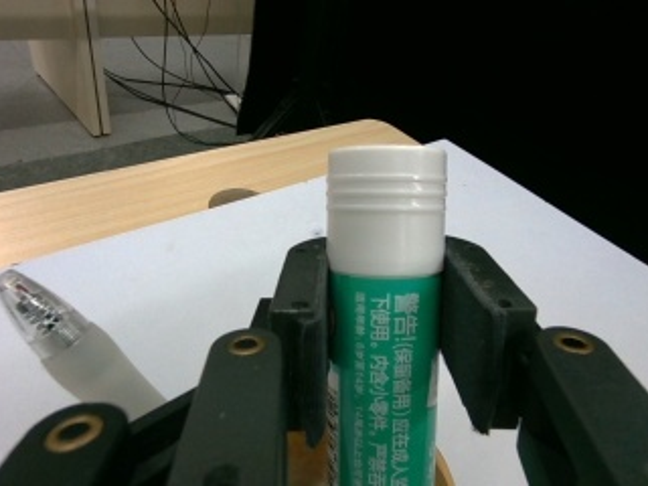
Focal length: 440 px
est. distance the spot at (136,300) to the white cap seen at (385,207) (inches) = 7.9
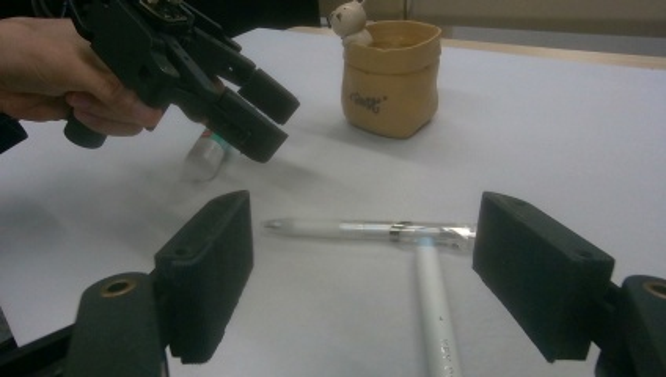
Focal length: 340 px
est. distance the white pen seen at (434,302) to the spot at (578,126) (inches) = 8.7
